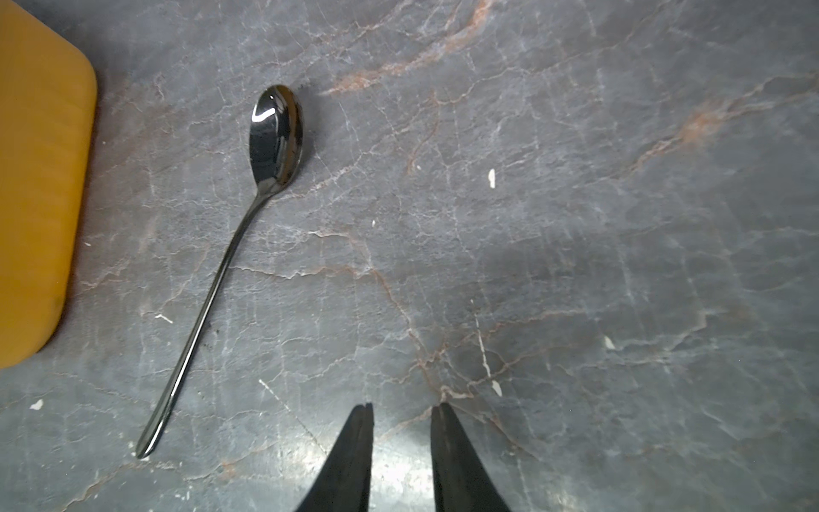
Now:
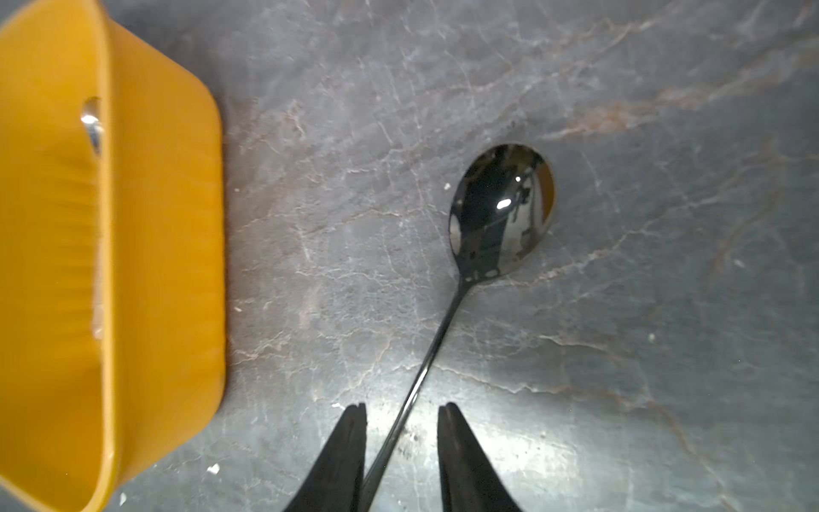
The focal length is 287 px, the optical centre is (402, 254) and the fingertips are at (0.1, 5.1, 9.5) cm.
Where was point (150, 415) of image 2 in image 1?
out of view
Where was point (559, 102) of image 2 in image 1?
[328, 72]
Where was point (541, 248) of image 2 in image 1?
[312, 169]
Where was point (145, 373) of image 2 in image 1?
out of view
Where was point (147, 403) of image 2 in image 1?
out of view
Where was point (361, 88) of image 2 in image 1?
[208, 63]
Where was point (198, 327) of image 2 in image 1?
[38, 249]
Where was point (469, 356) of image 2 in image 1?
[262, 255]
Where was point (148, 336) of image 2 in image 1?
out of view
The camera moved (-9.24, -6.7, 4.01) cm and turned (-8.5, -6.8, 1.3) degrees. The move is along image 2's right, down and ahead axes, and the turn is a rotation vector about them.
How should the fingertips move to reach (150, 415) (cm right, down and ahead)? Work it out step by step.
In image 1: out of view, so can't triangulate
Depth ≈ 13.7 cm
Right of the camera ≈ -12.0 cm
Down from the camera ≈ 7.2 cm
From the fingertips = (right, down, depth) − fingertips = (-12.0, 7.2, 13.7) − (0.1, 5.1, 9.5) = (-12.1, 2.1, 4.2) cm
Between the fingers? no
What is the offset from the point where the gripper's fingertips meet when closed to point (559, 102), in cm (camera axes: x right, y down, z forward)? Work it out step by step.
In image 1: (328, 72)
Lens distortion: small
Without the rotation = (328, 72) rotated by (8.5, 6.8, -1.3) degrees = (352, 13)
Disparity in x = 352 − 559 = -207 px
Pixels from centre = 352 − 402 = -50 px
Depth = (focal length × move right − pixels from centre × move ahead) ÷ disparity = (287 × (-9.24) − (-50) × 4.01) ÷ (-207) = (-2651.88 − (-200.5)) ÷ (-207) = -2451.38 ÷ (-207) = 11.8 cm
Right of the camera ≈ 6.5 cm
Down from the camera ≈ -5.8 cm
From the fingertips = (right, down, depth) − fingertips = (6.5, -5.8, 11.8) − (0.1, 5.1, 9.5) = (6.4, -10.9, 2.3) cm
Between the fingers? no
